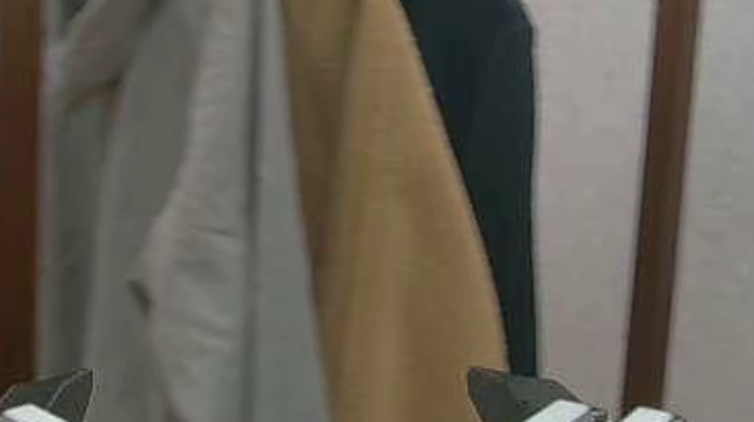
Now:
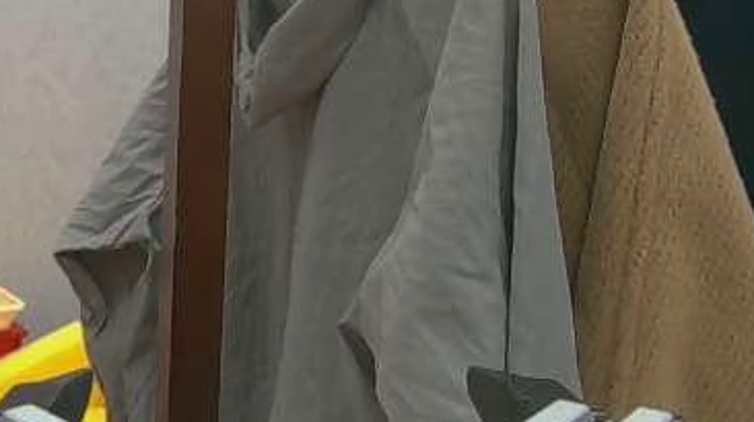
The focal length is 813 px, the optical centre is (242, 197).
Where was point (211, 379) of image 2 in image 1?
[32, 342]
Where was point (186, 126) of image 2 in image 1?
[3, 112]
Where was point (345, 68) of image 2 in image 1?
[138, 61]
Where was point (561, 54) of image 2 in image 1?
[311, 50]
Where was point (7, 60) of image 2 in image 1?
out of view
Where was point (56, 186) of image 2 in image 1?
out of view
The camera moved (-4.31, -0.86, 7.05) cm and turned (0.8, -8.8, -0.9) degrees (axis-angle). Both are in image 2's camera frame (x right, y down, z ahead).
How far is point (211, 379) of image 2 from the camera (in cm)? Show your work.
In image 1: (32, 342)
Lens distortion: small
Without the rotation = (32, 342) rotated by (-0.8, 8.8, 0.9) degrees = (158, 347)
Disparity in x = 158 - 211 = -53 px
Pixels from centre = 158 - 242 = -84 px
Depth = (focal length × move right - pixels from centre × move ahead) / disparity = (813 × (-4.31) - (-84) × 7.05) / (-53) = (-3504.03 - (-592.2)) / (-53) = -2911.83 / (-53) = 54.9 cm
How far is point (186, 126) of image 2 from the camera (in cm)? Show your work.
In image 1: (3, 112)
Lens distortion: small
Without the rotation = (3, 112) rotated by (-0.8, 8.8, 0.9) degrees = (135, 123)
Disparity in x = 135 - 186 = -51 px
Pixels from centre = 135 - 242 = -107 px
Depth = (focal length × move right - pixels from centre × move ahead) / disparity = (813 × (-4.31) - (-107) × 7.05) / (-51) = (-3504.03 - (-754.35)) / (-51) = -2749.68 / (-51) = 53.9 cm
